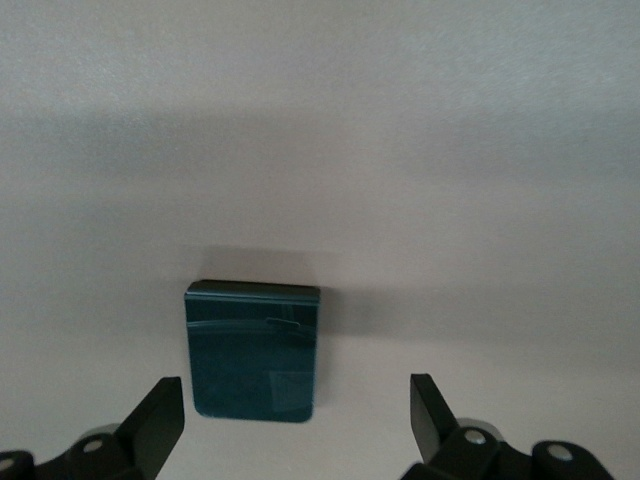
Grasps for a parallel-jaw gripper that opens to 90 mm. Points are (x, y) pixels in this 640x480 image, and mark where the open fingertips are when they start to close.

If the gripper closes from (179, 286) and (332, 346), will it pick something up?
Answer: Yes

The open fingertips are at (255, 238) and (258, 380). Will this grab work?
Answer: No

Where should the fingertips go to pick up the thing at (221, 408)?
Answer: [[179, 344], [335, 354]]

